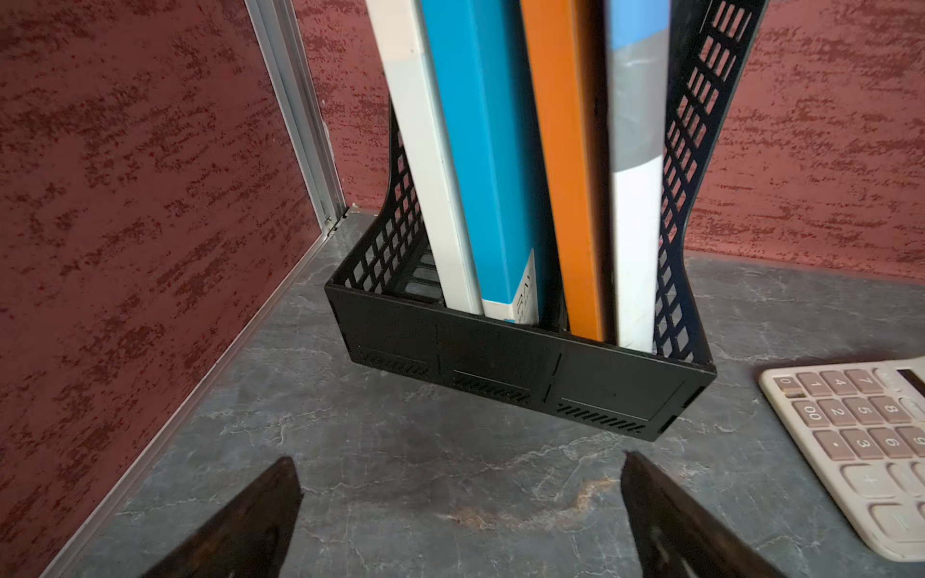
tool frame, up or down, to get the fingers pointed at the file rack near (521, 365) down
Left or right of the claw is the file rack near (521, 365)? right
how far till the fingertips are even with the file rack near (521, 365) 116 millimeters
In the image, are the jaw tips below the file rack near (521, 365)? yes
